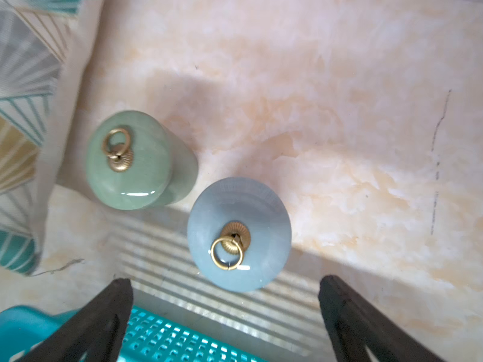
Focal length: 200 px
Measured sideways from the fingers, the position of the green canister is 6.7 centimetres left.
The distance separating the turquoise basket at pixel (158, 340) from the fingertips is 14.0 centimetres.
In the wrist camera frame, the gripper points at the green canister by going up.
Moving straight along its axis, the tool tip reaches the level of the green canister after 8.8 centimetres.
